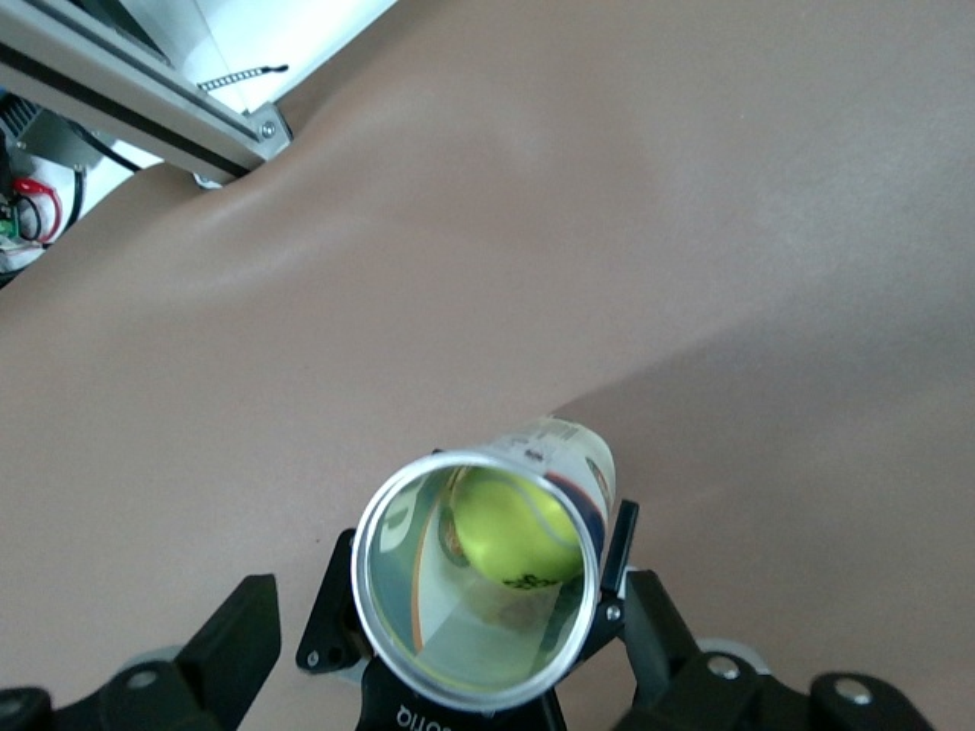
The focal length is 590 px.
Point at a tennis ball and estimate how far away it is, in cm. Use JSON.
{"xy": [515, 533], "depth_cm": 19.2}
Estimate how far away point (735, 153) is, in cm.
35.1
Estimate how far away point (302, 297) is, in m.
0.415
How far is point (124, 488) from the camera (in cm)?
45.1
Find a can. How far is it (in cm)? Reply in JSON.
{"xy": [479, 638], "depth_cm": 18.5}
